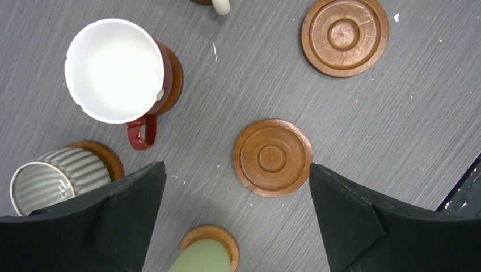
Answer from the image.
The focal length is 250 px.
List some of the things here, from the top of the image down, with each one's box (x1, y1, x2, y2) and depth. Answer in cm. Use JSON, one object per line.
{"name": "round wooden coaster", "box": [301, 0, 389, 77], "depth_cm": 31.6}
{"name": "red mug", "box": [65, 19, 183, 150], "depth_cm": 30.1}
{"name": "round wooden coaster", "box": [156, 42, 183, 116], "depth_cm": 33.6}
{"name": "round wooden coaster", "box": [233, 119, 313, 197], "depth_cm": 33.8}
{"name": "round wooden coaster", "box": [67, 141, 125, 182], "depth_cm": 35.4}
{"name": "striped ceramic cup", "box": [10, 147, 113, 216], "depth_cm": 32.4}
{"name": "round wooden coaster", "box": [180, 225, 240, 272], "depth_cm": 35.7}

